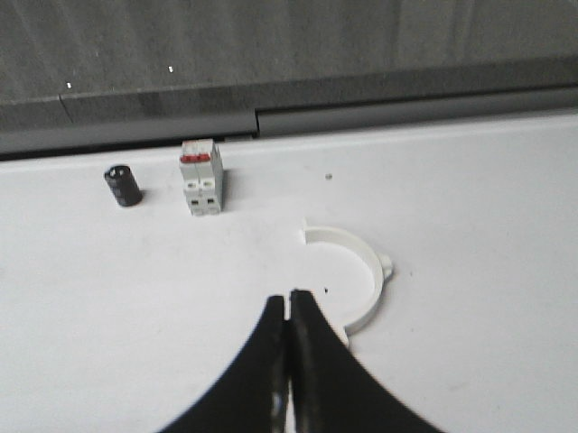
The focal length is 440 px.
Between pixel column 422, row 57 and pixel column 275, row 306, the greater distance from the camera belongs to pixel column 422, row 57.
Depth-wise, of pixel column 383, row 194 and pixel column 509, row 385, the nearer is pixel column 509, row 385.
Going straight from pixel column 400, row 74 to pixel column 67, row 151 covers 45.7 cm.
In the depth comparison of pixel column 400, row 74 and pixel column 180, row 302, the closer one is pixel column 180, row 302.
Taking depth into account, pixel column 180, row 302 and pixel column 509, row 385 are 29.9 cm apart.
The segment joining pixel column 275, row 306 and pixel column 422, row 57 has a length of 51.9 cm.
